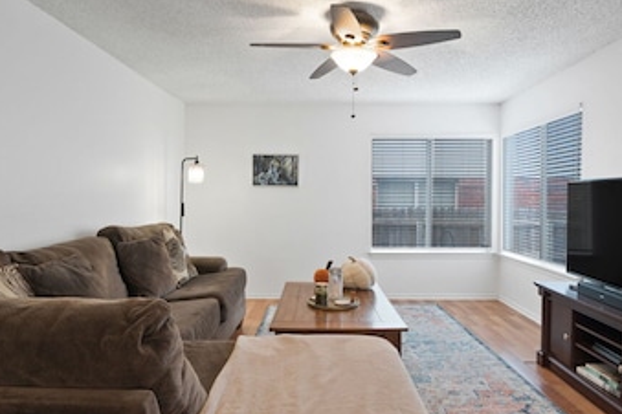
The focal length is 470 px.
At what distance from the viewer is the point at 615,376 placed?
9.09 ft

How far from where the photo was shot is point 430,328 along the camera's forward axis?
14.5 ft

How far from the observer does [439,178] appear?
5985 millimetres

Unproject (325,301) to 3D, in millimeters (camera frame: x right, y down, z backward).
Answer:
(97, 622, -3117)

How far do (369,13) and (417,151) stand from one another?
128 inches

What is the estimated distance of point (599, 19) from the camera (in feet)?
10.0

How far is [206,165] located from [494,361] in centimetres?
396

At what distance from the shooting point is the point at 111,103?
3991 mm

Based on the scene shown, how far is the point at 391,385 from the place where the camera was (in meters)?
1.57

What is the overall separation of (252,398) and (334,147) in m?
4.61

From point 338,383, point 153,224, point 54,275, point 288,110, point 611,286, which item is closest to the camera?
point 338,383

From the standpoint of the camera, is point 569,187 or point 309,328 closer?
point 309,328

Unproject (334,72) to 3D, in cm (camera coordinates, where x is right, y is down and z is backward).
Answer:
(22, -126, -437)

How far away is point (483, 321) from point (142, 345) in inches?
170

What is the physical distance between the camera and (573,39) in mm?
3445

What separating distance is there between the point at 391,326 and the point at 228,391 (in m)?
1.37

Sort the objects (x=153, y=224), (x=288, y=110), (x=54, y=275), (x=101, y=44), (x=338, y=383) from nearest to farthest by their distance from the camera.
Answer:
(x=338, y=383), (x=54, y=275), (x=101, y=44), (x=153, y=224), (x=288, y=110)

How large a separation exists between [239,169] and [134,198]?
162cm

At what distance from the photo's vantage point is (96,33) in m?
3.44

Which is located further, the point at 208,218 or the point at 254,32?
the point at 208,218

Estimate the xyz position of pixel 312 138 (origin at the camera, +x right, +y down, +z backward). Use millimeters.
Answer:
(23, -863, -5856)

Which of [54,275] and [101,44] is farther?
[101,44]

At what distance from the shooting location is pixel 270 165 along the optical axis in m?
5.87
